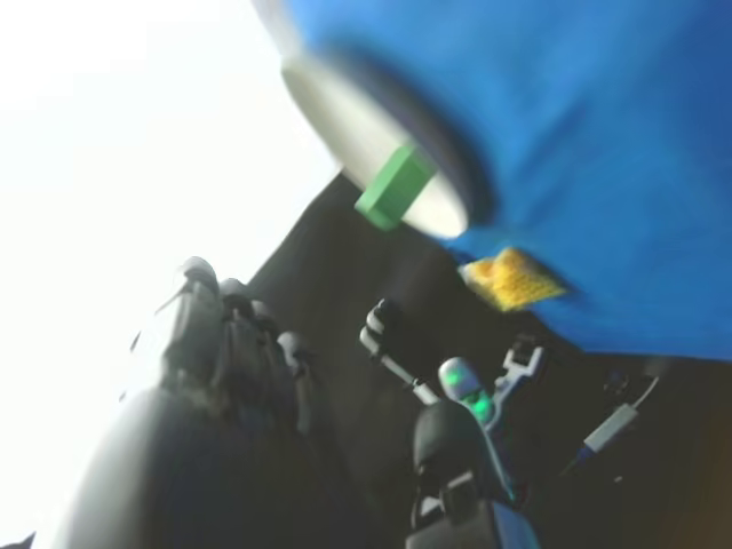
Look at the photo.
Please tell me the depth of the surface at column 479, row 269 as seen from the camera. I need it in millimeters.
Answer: It's roughly 367 mm from the lens.
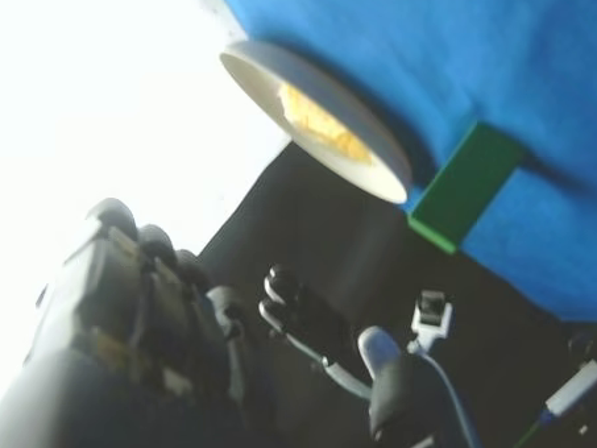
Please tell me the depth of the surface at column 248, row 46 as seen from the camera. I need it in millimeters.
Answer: It's roughly 312 mm from the lens.
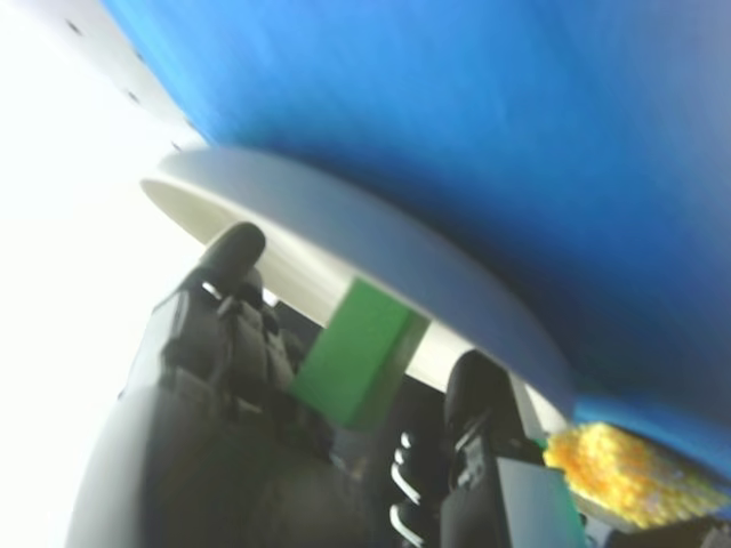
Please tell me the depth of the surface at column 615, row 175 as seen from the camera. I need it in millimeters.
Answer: It's roughly 60 mm from the lens.
